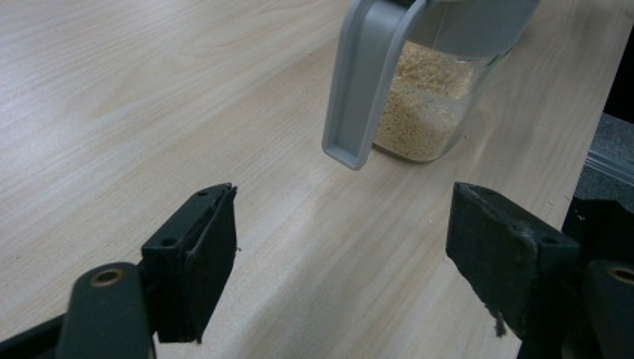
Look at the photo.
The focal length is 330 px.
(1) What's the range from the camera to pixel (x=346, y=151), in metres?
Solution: Close to 0.147 metres.
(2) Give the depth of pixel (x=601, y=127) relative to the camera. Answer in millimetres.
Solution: Pixel (x=601, y=127) sits about 1064 millimetres away.
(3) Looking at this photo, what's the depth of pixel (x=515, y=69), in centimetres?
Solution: It's about 24.9 centimetres away.
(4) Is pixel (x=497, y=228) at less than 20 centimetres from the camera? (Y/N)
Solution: Y
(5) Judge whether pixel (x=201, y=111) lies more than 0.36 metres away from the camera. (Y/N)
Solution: N
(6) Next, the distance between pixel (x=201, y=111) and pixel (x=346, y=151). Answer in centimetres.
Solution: It comes to 10.2 centimetres.
